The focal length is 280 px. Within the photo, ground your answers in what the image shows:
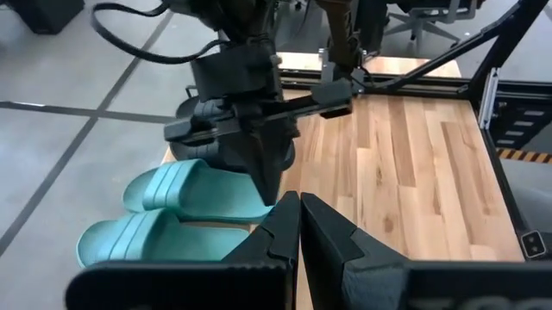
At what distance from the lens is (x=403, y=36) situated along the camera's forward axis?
225.3 centimetres

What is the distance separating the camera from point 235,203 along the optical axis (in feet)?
1.484

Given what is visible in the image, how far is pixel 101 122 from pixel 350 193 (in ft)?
6.814

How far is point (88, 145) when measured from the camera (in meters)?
1.933

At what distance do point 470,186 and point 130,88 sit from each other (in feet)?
7.904

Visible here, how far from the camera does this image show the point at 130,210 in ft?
1.490

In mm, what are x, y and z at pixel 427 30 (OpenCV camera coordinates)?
(1165, -991, 2157)

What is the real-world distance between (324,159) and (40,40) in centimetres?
341.5

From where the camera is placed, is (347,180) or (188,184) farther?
(347,180)

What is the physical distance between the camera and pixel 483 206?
616mm

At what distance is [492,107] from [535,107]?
0.541 feet

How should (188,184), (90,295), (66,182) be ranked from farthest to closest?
(66,182)
(188,184)
(90,295)

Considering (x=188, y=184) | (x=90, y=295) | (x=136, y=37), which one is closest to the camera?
(x=90, y=295)

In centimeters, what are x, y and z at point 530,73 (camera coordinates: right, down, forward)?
(184.9, -61.6, 202.8)

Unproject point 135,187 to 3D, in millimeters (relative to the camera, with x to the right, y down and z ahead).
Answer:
(-243, 51, 476)

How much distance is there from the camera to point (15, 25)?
2.912 metres

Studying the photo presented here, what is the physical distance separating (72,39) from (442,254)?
3530mm

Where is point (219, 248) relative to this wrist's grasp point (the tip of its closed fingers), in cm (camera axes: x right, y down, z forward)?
(-9.3, 11.0, 28.5)

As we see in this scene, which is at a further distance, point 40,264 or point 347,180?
point 40,264

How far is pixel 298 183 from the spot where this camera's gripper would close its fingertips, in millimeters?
568

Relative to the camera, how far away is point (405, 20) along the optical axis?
2.178m

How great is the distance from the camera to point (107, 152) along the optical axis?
6.196 ft

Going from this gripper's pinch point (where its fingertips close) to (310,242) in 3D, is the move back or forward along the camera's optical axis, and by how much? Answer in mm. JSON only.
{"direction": "back", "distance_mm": 24}

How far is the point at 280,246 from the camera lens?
64 millimetres

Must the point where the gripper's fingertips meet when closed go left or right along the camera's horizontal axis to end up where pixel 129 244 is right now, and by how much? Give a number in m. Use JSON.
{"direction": "left", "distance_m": 0.203}

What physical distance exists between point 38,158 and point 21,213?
0.415m

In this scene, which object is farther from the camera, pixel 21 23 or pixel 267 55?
pixel 21 23
